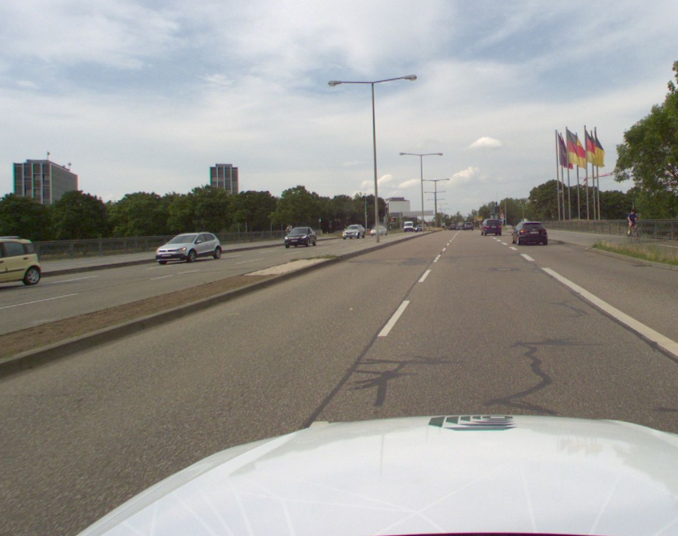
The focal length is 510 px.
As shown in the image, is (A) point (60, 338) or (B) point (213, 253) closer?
(A) point (60, 338)

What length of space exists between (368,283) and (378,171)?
2090 centimetres

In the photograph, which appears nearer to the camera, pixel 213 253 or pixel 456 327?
pixel 456 327

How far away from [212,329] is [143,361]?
1652 millimetres

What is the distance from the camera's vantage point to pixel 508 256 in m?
19.9

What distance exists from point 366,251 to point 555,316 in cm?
1714

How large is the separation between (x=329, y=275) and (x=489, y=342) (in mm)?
8878

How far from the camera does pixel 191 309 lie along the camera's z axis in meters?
9.76

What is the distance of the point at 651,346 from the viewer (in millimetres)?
5458

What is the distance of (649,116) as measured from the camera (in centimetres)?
2271

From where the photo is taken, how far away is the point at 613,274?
496 inches

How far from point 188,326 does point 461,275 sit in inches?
293

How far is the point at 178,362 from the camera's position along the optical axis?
6513 millimetres

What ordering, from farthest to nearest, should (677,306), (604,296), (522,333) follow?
(604,296), (677,306), (522,333)

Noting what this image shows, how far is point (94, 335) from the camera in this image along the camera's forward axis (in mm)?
7554

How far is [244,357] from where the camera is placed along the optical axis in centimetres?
647

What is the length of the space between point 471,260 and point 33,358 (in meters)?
14.4

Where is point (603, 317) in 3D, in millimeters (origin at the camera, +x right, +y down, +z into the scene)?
(3976, 784, 7160)

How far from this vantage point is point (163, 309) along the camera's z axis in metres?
9.55

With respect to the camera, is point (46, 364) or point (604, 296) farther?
point (604, 296)

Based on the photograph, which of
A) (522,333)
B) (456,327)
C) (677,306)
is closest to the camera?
(522,333)

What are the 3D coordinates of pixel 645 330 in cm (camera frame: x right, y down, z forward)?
(412, 87, 628)

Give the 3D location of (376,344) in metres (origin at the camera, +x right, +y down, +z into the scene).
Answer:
(0.54, 0.95, 6.69)
